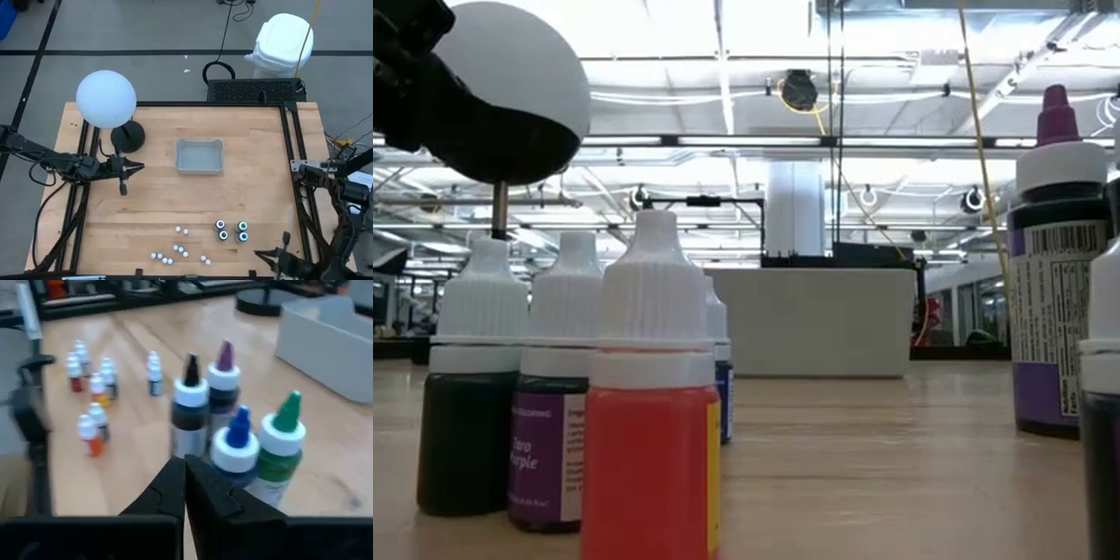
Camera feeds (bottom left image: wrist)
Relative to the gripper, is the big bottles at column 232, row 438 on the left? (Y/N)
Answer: N.
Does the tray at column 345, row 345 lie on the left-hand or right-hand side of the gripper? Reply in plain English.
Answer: Horizontally, the tray at column 345, row 345 is offset from the gripper to the right.
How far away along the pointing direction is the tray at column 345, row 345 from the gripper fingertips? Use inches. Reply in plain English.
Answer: To be level with the tray at column 345, row 345, the gripper must still advance 9.3 inches.
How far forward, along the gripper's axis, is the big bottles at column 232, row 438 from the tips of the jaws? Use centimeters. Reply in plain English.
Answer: The gripper's remaining advance to be level with the big bottles at column 232, row 438 is 4.0 centimeters.
